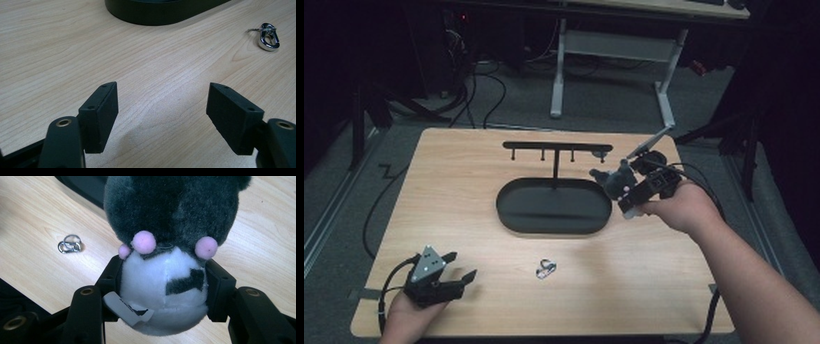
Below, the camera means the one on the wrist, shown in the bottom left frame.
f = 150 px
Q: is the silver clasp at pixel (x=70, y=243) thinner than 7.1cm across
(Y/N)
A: Y.
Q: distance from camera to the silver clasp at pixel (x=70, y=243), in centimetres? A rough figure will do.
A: Approximately 29cm.
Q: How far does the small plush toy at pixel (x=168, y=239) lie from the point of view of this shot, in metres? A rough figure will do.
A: Roughly 0.07m.
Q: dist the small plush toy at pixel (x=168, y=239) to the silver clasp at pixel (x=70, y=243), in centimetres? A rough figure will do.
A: Roughly 27cm in a straight line.
